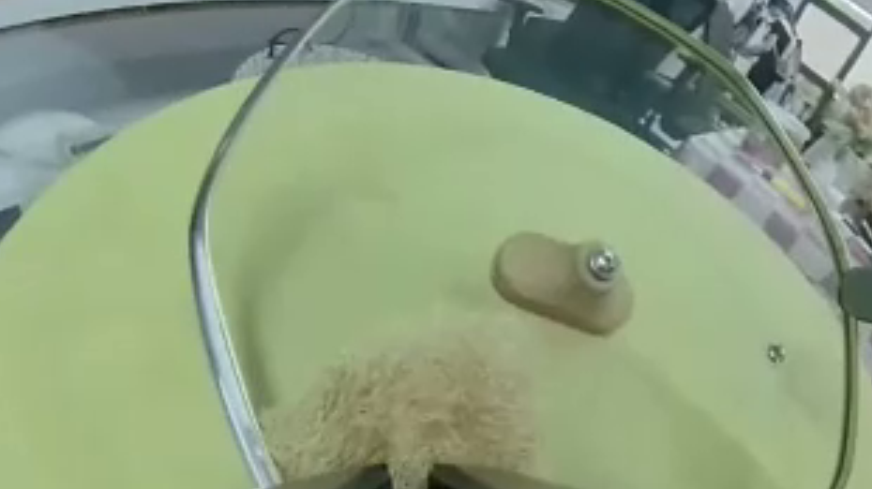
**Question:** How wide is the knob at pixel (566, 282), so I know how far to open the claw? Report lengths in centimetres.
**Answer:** 3.7

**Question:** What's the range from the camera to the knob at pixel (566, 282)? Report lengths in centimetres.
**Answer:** 18.3

